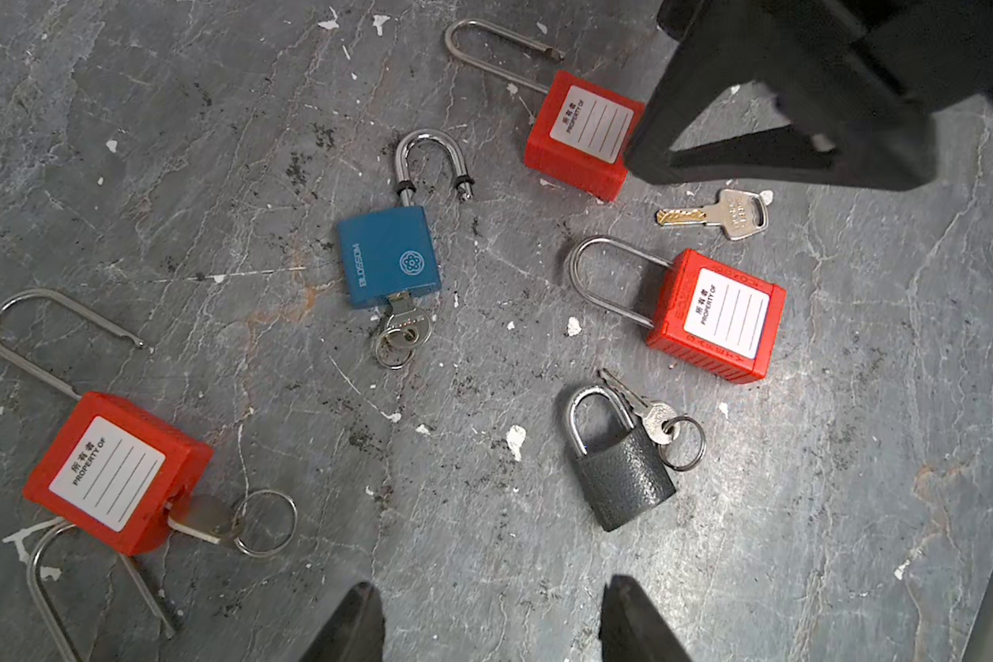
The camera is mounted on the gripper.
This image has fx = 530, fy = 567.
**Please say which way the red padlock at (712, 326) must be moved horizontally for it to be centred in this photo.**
Left

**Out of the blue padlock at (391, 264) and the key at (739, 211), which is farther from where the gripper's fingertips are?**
The key

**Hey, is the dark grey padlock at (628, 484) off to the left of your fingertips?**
No

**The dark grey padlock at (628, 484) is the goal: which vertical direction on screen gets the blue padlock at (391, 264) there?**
Down

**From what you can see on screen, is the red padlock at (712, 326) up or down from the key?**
Down

